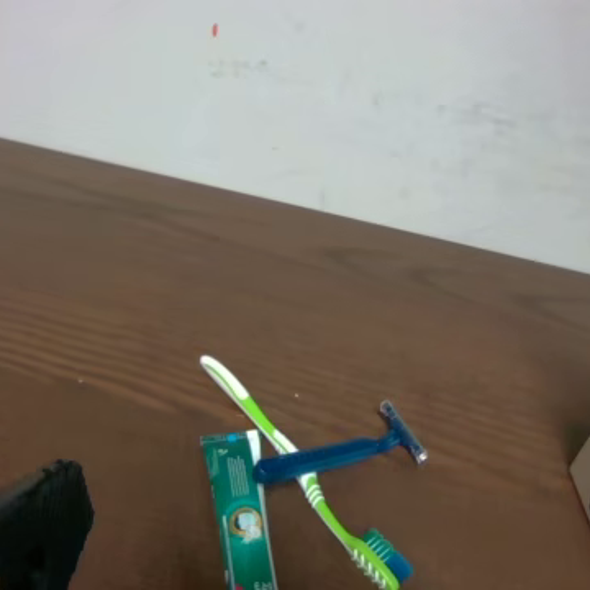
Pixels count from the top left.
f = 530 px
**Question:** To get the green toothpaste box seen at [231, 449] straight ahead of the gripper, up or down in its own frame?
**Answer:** Down.

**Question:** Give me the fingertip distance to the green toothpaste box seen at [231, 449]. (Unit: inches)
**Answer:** 8.3 in.

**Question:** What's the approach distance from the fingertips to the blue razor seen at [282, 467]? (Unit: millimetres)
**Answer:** 145 mm.

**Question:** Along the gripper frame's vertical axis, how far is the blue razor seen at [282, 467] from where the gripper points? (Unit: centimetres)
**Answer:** 13.6 cm down.

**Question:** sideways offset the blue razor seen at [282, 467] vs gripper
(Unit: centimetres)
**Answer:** 2.4 cm left.

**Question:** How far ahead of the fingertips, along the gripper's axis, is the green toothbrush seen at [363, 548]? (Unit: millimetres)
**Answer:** 108 mm.

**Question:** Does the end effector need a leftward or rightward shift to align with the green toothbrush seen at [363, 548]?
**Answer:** Right.

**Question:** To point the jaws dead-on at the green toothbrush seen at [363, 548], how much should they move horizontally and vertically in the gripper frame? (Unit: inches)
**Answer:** 0.7 in right / 6.0 in down.

